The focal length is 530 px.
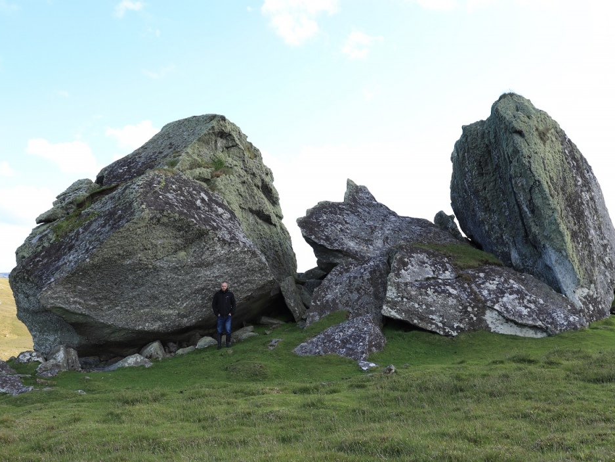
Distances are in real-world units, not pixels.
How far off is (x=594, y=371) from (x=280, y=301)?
17.4m

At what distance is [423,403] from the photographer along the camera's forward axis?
559 inches

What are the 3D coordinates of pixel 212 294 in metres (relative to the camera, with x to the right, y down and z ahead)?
(-4.48, 3.01, 25.29)

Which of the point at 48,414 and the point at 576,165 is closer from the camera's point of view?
the point at 48,414

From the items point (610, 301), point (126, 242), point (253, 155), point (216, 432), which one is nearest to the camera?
point (216, 432)

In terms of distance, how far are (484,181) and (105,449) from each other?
25128 mm

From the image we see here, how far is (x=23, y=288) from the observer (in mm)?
25128

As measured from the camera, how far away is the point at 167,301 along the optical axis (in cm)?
2431

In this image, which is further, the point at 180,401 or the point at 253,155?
the point at 253,155

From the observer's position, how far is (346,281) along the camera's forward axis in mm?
27528

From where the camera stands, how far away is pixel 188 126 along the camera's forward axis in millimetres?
32990

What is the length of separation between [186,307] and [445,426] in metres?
15.6

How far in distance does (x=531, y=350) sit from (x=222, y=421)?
13.7 m

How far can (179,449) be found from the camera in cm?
1134

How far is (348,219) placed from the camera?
3408 cm

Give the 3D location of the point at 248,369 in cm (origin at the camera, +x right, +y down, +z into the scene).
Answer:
(-225, 525, 2036)

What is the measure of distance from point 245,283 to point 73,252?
7.88m

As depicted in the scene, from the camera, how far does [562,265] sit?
26.1 metres

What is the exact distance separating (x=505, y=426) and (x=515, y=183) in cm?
1813

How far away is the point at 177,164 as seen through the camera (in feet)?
93.7

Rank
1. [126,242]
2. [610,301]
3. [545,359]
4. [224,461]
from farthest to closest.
[610,301] → [126,242] → [545,359] → [224,461]

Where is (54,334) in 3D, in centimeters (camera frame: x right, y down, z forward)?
(-1216, 497, 2557)

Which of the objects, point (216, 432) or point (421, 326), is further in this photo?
point (421, 326)
